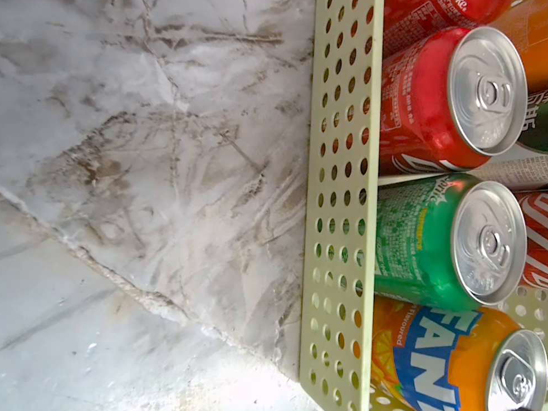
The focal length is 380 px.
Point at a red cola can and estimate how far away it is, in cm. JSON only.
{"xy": [455, 84], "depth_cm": 16.7}
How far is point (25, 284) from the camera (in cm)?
18.1
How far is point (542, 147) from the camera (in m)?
0.240
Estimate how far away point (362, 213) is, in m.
0.191
